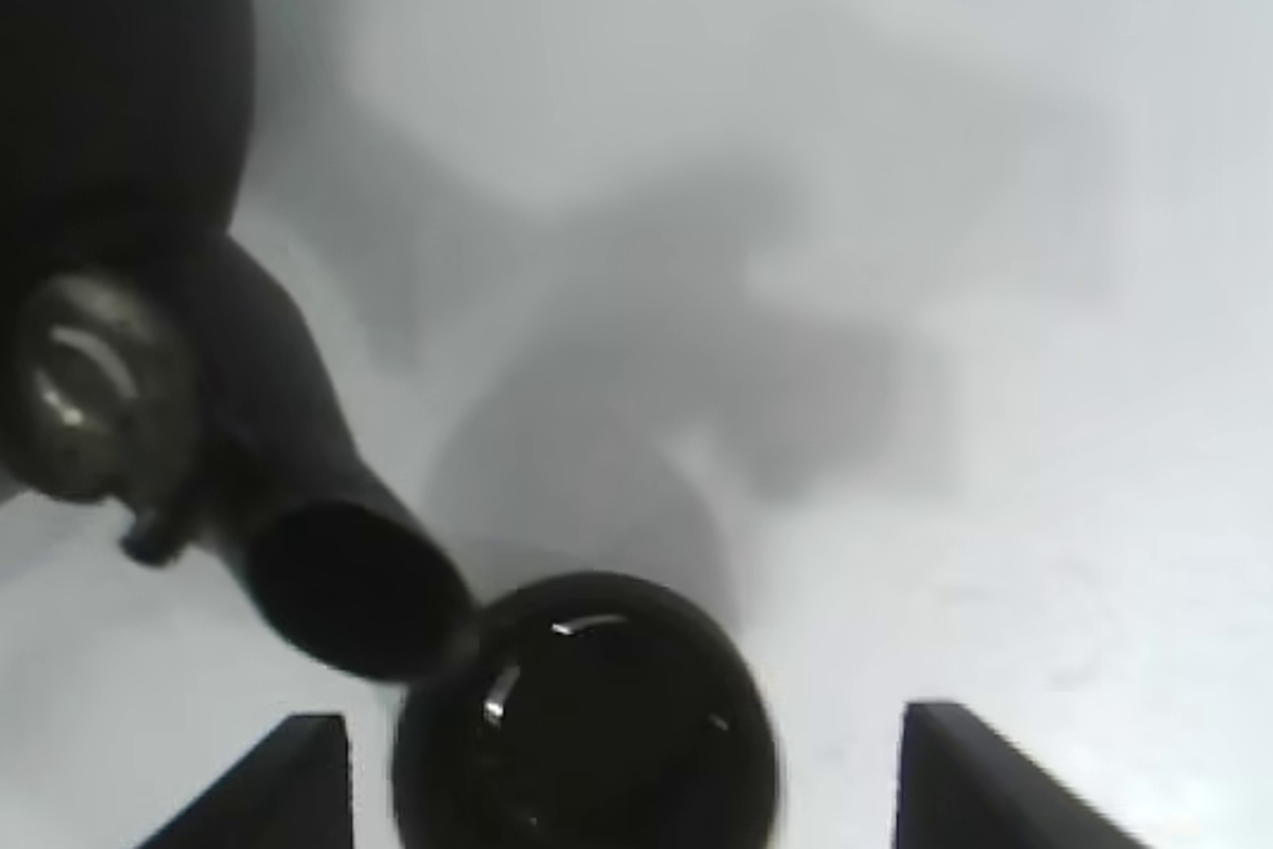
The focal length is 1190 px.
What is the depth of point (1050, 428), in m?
0.174
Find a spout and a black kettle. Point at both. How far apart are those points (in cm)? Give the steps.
Spout: at (168, 392), depth ≈ 9.3 cm
Black kettle: at (56, 323), depth ≈ 9.5 cm
Offset across the image ≈ 1.1 cm
Depth offset = 9.5 - 9.3 = 0.2 cm
Straight-line distance = √(offset across the image² + depth offset²) = √(1.1² + 0.2²) = 1.1 cm
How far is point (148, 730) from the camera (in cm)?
18.7
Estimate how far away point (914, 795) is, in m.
0.112
